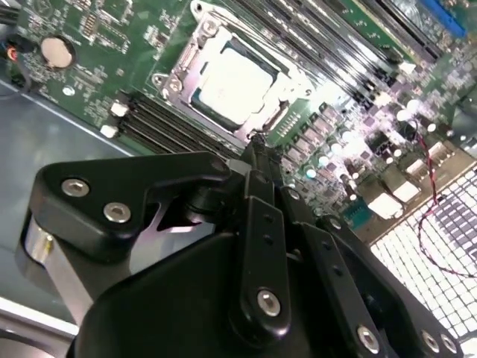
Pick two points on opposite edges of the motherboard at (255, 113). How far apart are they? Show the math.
Real size ≈ 29.2 cm
Opposite edges: (71, 113), (454, 113)
Size in pixels = 454 − 71 = 383 px
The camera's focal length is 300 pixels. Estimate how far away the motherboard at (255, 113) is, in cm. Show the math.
Distance = focal length × real size / size in pixels = 300 × 29.2 / 383 = 22.9 cm
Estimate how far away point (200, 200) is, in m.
0.107
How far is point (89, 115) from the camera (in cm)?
23.0
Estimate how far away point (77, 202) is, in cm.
6.8
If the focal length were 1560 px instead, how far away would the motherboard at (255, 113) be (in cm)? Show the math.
Distance = focal length × real size / size in pixels = 1560 × 29.2 / 383 = 118.9 cm
